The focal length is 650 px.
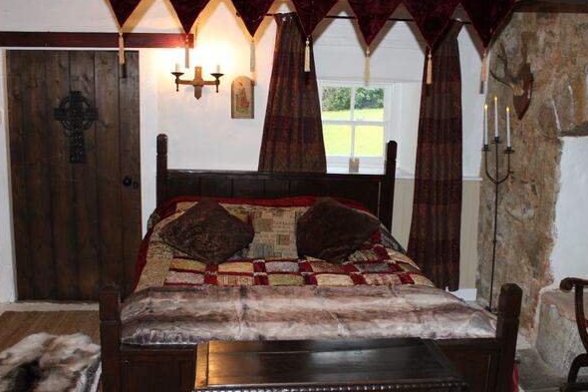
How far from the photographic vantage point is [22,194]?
4782 millimetres

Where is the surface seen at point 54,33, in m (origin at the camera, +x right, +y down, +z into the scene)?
(-1.65, -1.12, 4.57)

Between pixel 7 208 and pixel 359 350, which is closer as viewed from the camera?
pixel 359 350

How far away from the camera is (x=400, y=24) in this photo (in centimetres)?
472

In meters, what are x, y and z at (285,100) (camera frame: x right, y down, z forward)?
(-0.06, -0.67, 4.57)

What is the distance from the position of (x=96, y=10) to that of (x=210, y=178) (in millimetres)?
1385

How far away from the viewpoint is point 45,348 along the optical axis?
4.00 meters

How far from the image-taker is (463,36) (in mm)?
4783

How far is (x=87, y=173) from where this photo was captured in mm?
4761

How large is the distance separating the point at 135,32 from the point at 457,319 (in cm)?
303

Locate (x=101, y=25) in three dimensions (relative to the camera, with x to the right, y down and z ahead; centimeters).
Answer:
(-133, -117, 457)

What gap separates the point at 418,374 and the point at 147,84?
316cm

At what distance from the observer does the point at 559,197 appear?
393 cm

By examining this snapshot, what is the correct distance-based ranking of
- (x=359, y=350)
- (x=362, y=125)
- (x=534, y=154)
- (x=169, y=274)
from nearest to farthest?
(x=359, y=350)
(x=169, y=274)
(x=534, y=154)
(x=362, y=125)

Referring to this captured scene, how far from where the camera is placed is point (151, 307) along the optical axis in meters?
2.87

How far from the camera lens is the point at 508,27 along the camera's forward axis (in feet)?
15.0

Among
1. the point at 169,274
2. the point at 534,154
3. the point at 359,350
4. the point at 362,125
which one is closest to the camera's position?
the point at 359,350

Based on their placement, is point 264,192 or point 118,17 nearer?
point 118,17

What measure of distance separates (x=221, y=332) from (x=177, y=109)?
2.38m

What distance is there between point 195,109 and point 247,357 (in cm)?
269

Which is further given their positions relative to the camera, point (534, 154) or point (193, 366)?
point (534, 154)

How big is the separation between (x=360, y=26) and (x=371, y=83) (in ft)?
6.48

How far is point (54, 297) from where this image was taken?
493 centimetres
